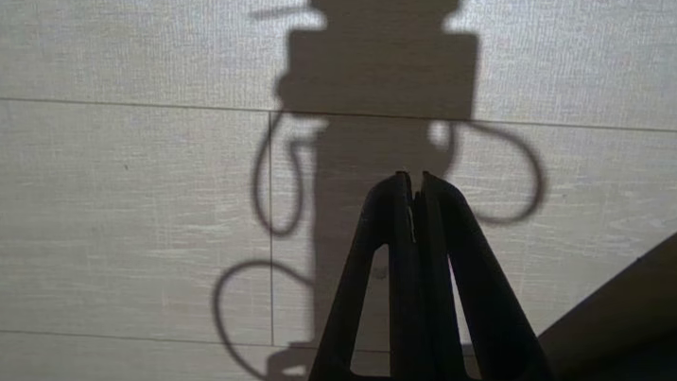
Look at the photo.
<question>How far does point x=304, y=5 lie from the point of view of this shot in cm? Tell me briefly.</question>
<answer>It's about 41.7 cm away.</answer>
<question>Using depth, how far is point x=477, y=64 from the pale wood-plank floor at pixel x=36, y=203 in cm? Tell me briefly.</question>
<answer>Around 34.7 cm.</answer>
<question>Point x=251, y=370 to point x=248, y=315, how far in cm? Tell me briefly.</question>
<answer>5.4 cm or so.</answer>
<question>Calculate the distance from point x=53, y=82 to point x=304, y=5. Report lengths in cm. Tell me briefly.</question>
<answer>18.8 cm</answer>
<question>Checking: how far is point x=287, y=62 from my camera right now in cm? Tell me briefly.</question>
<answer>43.1 cm or so.</answer>
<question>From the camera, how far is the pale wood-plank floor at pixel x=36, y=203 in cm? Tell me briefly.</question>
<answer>The camera is 47.8 cm from the pale wood-plank floor at pixel x=36, y=203.</answer>
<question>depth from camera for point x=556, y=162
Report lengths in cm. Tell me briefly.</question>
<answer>I'd say 44.5 cm.</answer>
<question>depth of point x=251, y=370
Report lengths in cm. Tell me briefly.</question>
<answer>51.8 cm.</answer>
